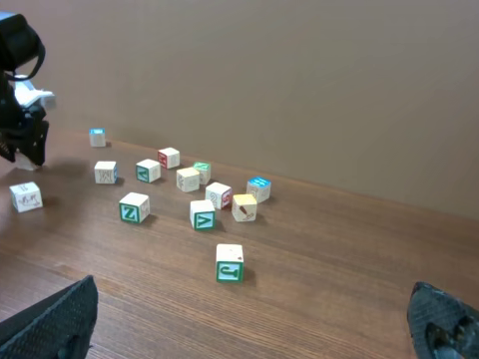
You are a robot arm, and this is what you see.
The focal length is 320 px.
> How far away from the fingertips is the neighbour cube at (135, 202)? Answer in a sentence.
The fingertips are 38.3cm from the neighbour cube at (135, 202).
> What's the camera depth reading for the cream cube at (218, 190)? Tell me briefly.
About 50.0cm from the camera.
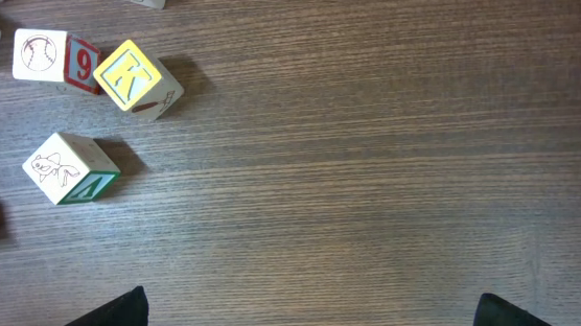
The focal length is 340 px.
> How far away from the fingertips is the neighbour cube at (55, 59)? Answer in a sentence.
The fingertips are 20.3cm from the neighbour cube at (55, 59).
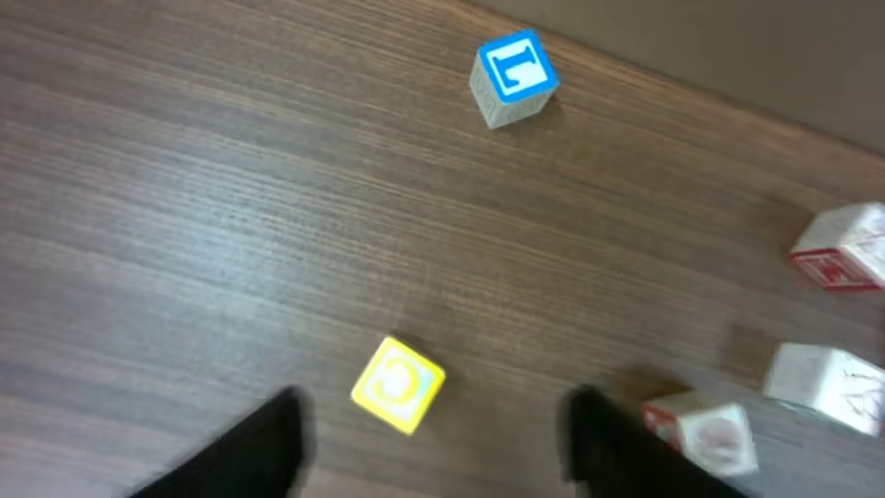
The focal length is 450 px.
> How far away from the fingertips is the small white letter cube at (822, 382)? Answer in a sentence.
The fingertips are 20.7cm from the small white letter cube at (822, 382).
